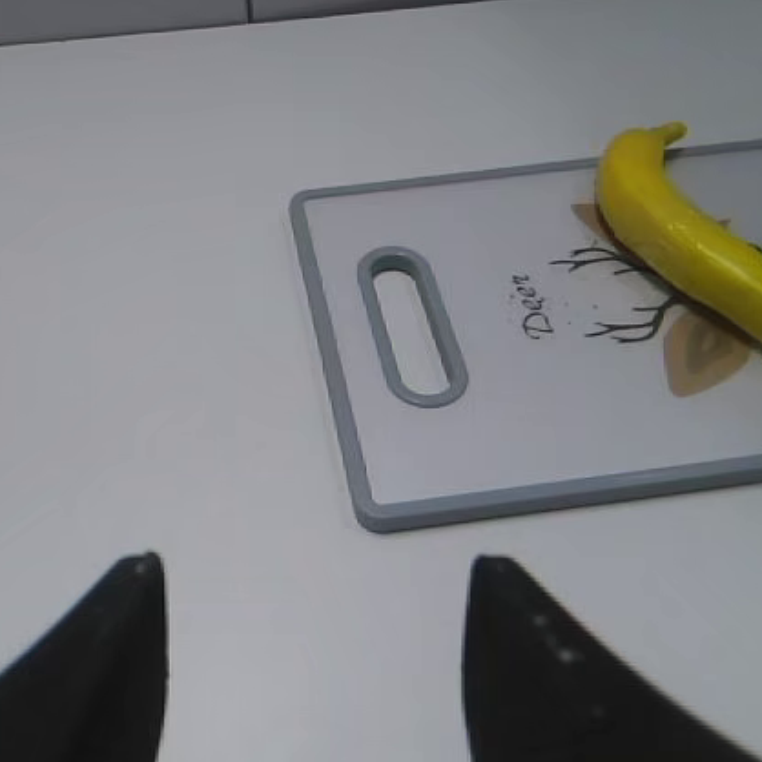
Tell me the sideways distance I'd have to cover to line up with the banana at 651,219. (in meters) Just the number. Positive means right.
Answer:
0.174
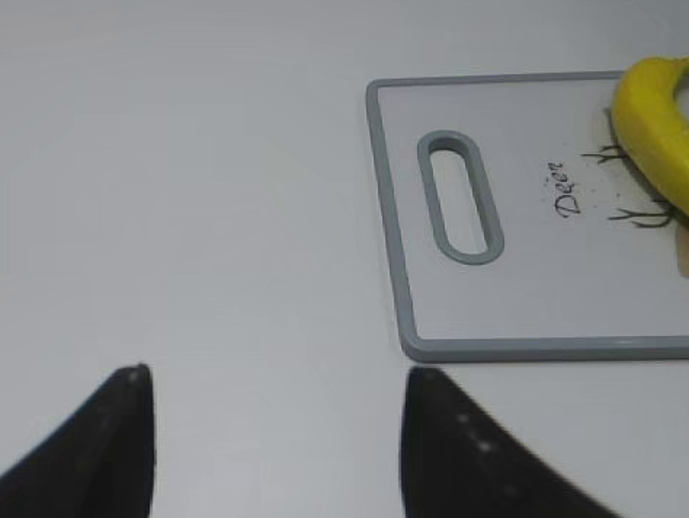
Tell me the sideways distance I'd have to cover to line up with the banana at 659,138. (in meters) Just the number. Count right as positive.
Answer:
0.230
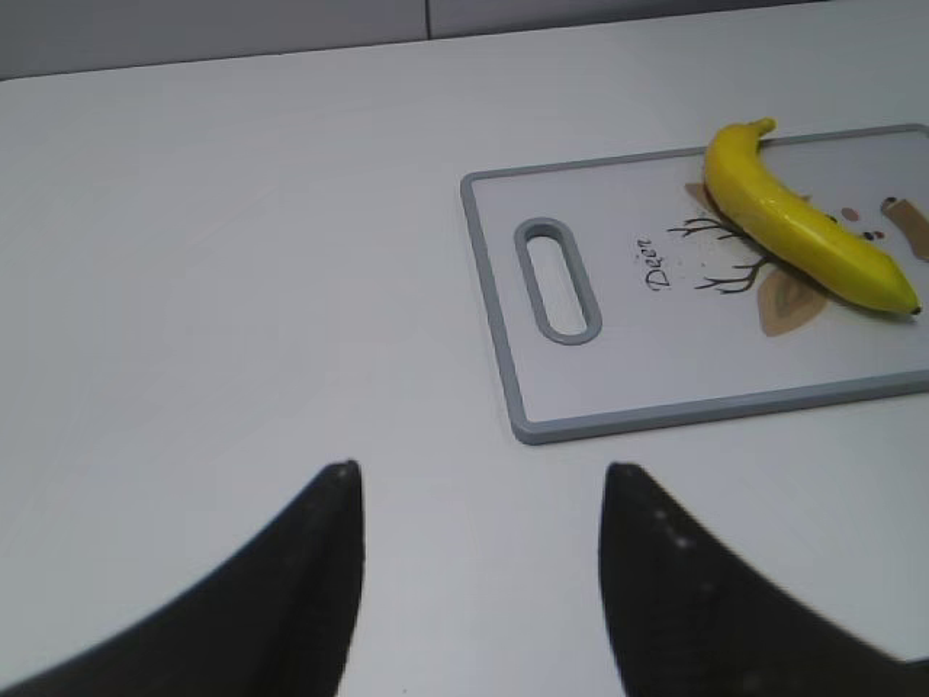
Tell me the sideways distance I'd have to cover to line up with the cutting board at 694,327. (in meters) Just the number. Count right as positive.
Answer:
0.131
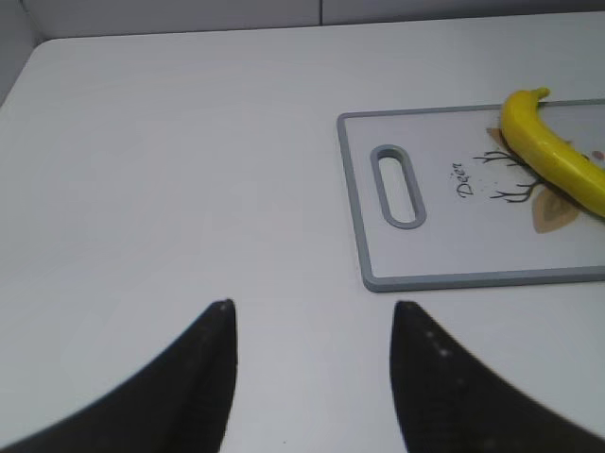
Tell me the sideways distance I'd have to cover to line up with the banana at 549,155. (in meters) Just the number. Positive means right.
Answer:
0.219
